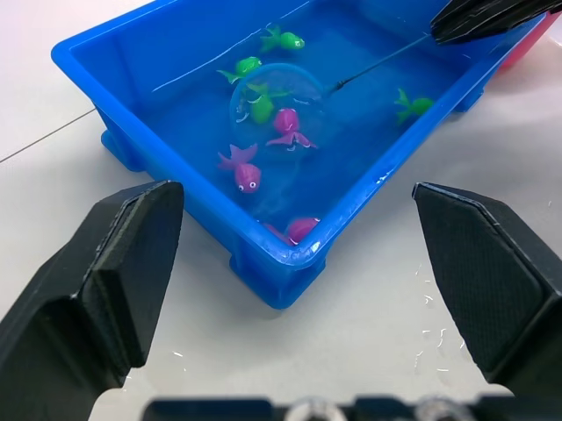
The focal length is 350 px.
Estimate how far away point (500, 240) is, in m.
0.065
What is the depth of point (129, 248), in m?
0.062
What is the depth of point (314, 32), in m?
0.308
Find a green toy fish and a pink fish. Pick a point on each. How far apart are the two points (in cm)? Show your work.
Green toy fish: pixel (285, 39), depth ~ 29.3 cm
Pink fish: pixel (247, 173), depth ~ 22.4 cm
Offset across the image ~ 12.4 cm
Depth offset = 29.3 - 22.4 = 6.9 cm
Total distance = sqrt(offset across the image**2 + depth offset**2) = sqrt(12.4**2 + 6.9**2) = 14.2 cm
